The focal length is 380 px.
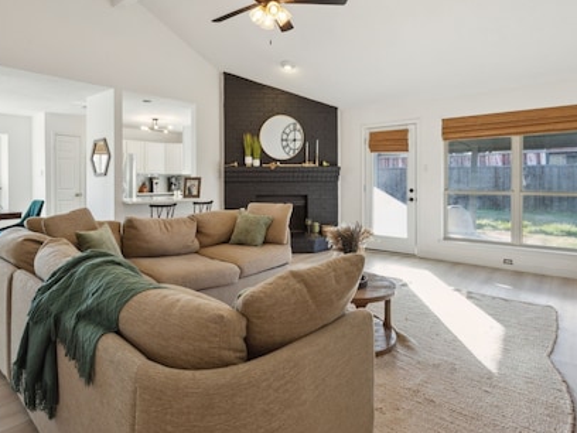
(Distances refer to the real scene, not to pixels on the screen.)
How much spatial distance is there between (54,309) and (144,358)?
588 mm

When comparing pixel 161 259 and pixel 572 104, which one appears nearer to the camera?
pixel 161 259

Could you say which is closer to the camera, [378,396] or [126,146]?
[378,396]

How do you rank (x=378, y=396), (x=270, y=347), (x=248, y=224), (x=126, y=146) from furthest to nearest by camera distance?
(x=126, y=146)
(x=248, y=224)
(x=378, y=396)
(x=270, y=347)

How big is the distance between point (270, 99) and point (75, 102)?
2.90m

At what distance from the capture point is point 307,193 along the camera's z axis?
6.25m

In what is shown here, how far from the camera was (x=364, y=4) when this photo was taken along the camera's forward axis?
3646 mm

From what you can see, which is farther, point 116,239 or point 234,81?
point 234,81

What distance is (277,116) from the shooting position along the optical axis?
19.7 feet

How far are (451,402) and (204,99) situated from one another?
4.68m

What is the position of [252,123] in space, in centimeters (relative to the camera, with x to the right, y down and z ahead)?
(-59, -148, 588)

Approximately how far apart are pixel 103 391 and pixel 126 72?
430cm

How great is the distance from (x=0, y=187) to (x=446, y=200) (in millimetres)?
7249

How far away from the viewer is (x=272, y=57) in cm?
495

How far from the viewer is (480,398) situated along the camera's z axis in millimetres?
2241

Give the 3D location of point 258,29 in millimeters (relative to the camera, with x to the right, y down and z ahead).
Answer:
(-374, -2248, 4358)

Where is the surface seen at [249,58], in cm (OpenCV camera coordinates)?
(-55, -220, 509)

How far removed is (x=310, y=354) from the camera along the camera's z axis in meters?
1.23

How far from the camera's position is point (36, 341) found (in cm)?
138

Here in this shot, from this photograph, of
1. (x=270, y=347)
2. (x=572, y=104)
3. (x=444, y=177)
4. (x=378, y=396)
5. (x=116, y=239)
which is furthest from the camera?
(x=444, y=177)

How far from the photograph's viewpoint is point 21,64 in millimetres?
3499

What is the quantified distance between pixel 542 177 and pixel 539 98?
38.3 inches

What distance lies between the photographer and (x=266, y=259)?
363cm
